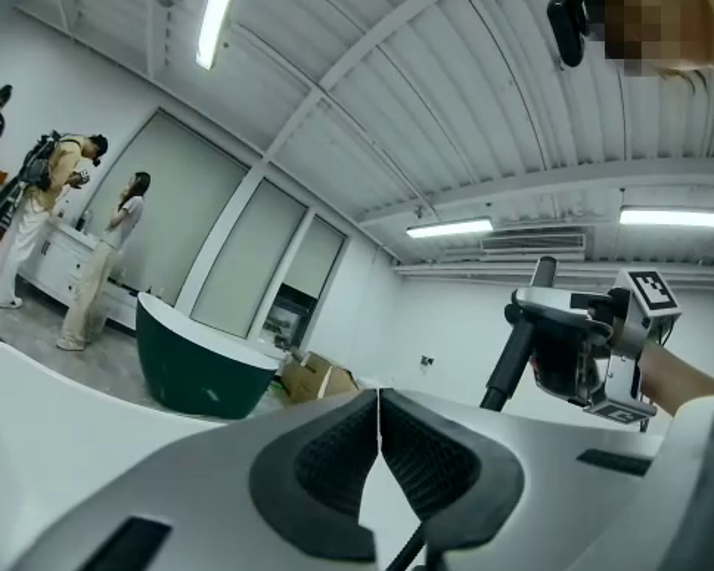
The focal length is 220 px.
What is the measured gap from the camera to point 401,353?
3.854 metres

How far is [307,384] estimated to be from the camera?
2356 millimetres

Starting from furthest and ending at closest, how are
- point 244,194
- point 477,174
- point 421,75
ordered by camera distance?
point 244,194
point 477,174
point 421,75

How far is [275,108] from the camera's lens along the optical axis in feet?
6.688

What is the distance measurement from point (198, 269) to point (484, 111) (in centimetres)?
335.2

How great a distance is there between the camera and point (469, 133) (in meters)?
1.563

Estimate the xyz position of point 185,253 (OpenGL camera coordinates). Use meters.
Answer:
(-2.145, 0.388, -2.409)

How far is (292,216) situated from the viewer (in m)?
3.239

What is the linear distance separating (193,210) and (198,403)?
7.480 feet

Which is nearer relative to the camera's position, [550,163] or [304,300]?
[550,163]

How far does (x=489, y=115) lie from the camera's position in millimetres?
1328

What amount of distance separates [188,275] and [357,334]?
2.746m

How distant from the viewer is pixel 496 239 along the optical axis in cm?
251.9

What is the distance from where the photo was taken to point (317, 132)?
2.222 meters

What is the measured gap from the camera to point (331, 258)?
3751mm

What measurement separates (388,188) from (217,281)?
253.6 centimetres

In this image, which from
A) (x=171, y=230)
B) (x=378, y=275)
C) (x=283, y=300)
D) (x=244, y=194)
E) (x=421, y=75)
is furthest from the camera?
(x=378, y=275)

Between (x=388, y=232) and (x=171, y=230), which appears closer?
(x=171, y=230)

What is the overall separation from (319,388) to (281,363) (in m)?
1.145

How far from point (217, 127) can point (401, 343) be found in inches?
176.65

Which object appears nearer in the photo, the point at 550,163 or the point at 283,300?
the point at 550,163

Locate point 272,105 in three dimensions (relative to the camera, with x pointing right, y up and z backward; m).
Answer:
(-0.988, 1.999, -2.006)

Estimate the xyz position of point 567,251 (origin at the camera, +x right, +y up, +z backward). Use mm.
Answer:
(2455, 389, -1945)
